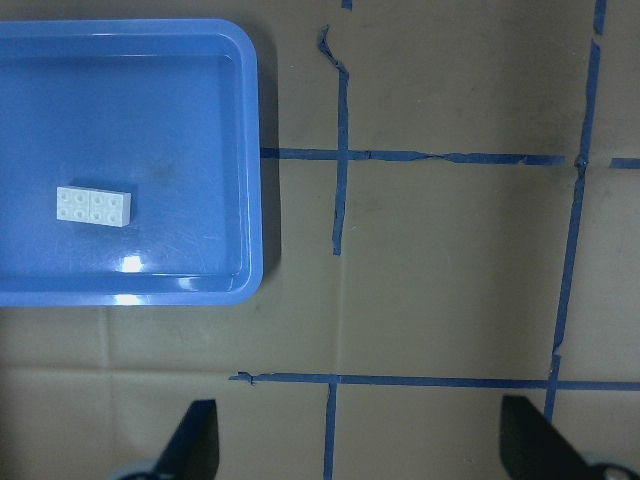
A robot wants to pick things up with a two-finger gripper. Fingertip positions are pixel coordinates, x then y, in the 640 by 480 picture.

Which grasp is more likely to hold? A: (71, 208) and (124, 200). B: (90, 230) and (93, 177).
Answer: B

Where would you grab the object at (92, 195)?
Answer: [[97, 231], [98, 177]]

